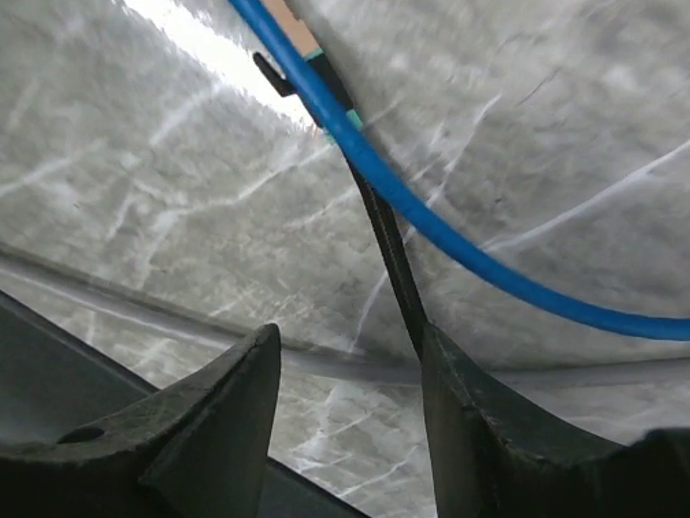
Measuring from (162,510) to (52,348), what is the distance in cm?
15.6

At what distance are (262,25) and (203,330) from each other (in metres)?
0.10

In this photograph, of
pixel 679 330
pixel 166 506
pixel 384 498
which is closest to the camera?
pixel 166 506

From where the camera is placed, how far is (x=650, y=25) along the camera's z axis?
0.13 m

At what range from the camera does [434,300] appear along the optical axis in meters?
0.17

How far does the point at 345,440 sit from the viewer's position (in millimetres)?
192

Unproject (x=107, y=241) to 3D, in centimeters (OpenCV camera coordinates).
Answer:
(-7.8, -0.6, 18.0)

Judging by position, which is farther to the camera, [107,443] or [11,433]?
[11,433]

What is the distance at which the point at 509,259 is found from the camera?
0.510 feet

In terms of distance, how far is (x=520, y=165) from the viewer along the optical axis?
145mm

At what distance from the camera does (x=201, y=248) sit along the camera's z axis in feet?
0.57

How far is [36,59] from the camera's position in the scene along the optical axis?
0.16 meters

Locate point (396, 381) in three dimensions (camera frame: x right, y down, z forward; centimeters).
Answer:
(1.7, 4.1, 17.8)

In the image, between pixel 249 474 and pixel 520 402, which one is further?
pixel 249 474

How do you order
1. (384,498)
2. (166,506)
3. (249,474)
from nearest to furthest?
(166,506) < (249,474) < (384,498)

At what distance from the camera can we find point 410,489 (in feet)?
0.64

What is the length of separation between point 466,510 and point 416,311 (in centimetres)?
8.6

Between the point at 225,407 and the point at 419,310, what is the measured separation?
0.266 ft

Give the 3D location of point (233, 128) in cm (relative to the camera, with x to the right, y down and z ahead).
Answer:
(-3.2, -3.7, 15.7)

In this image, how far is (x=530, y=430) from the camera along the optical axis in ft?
0.25

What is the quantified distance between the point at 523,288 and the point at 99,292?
0.461 feet

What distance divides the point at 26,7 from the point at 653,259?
0.19 meters

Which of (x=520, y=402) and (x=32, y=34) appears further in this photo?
(x=32, y=34)
